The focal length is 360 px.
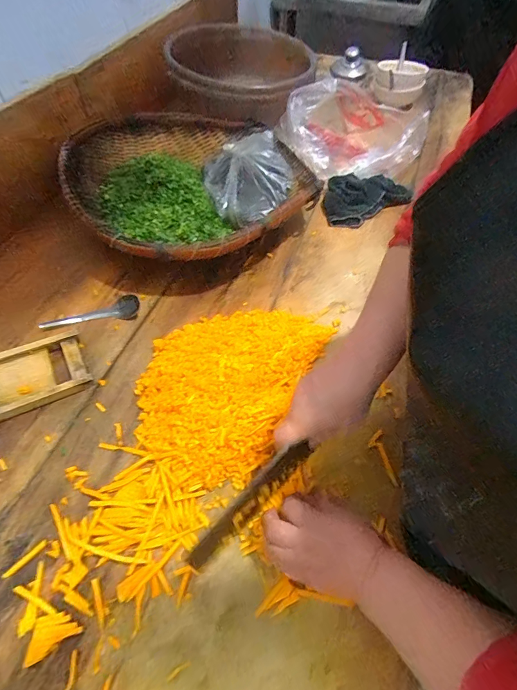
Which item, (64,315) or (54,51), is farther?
(54,51)

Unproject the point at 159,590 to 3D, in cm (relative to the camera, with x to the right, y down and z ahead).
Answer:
(-10.6, 26.1, 38.7)

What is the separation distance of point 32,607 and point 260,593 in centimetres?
23.7

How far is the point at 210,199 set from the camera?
30.95 inches

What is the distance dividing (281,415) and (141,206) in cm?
51.4

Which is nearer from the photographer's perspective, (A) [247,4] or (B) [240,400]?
(B) [240,400]

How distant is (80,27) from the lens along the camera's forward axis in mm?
924

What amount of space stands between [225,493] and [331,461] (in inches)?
5.51

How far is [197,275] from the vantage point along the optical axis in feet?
2.31

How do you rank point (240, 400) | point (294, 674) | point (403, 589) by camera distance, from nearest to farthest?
point (403, 589) < point (294, 674) < point (240, 400)

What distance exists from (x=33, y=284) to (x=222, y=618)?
1.961ft

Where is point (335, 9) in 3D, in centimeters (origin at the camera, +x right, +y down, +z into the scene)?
(36.9, -160.7, 174.4)

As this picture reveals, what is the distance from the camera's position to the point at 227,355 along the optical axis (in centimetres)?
52.4

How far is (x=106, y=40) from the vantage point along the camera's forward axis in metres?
1.10

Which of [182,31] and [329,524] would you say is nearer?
[329,524]

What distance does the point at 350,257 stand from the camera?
0.72 meters

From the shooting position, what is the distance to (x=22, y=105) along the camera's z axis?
0.65 metres

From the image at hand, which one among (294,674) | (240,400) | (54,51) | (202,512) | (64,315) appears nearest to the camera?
(294,674)

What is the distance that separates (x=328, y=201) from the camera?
2.680 feet

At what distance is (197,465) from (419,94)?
1.34 m

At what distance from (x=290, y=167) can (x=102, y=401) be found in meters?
0.62

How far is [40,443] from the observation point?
0.49 metres

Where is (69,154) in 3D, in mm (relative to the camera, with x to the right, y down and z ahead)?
(-392, -393, 752)
